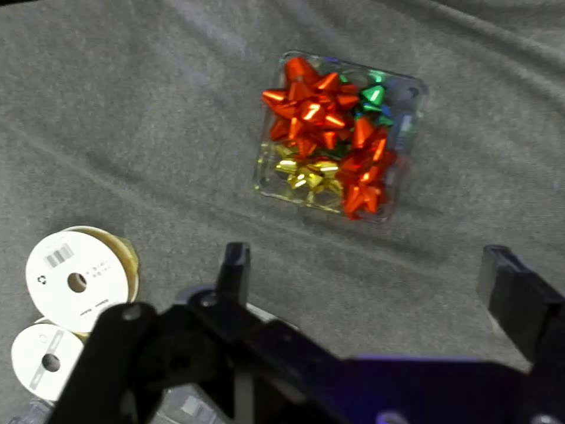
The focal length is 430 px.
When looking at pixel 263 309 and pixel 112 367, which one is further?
pixel 263 309

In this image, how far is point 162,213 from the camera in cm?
40.0

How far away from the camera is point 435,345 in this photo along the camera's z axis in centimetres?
38.7

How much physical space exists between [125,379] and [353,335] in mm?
339

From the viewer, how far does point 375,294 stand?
38.8 cm

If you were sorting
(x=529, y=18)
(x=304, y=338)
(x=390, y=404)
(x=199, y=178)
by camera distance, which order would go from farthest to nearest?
1. (x=199, y=178)
2. (x=529, y=18)
3. (x=304, y=338)
4. (x=390, y=404)

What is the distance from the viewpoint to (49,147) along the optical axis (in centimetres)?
39.9

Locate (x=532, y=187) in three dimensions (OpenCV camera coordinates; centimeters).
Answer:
(19.9, -1.9, 34.1)

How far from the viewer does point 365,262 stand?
38.3 centimetres

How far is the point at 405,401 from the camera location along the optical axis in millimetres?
76

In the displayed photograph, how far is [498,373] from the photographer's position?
0.09 m

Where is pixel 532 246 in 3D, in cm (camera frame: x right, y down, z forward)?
(20.5, 2.8, 35.0)

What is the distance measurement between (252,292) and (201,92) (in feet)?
0.61

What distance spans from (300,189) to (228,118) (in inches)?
4.21

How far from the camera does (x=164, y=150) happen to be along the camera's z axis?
388mm

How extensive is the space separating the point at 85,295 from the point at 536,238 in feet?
1.30

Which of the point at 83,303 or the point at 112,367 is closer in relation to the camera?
the point at 112,367

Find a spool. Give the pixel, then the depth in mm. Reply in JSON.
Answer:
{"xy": [65, 298], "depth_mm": 407}

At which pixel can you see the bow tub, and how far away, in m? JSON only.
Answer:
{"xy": [411, 98], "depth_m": 0.329}
